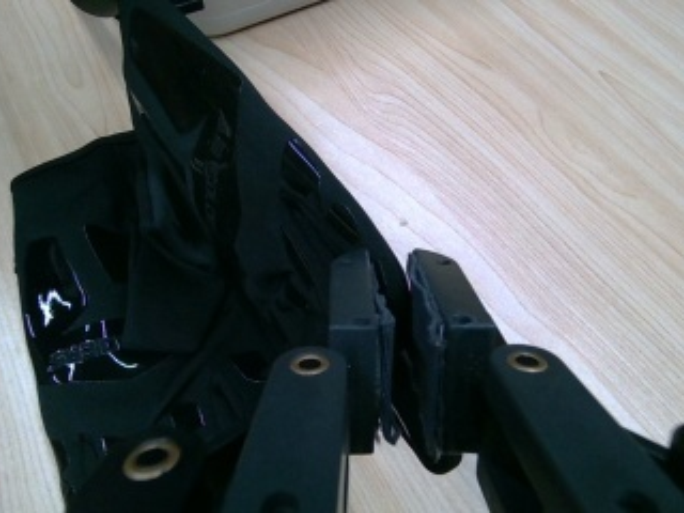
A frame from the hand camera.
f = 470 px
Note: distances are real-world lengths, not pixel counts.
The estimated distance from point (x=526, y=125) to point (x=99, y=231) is 241 mm.
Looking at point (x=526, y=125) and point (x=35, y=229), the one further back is point (x=526, y=125).
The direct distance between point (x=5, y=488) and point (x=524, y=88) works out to 333 mm.
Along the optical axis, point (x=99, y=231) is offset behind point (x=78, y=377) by 29 mm.
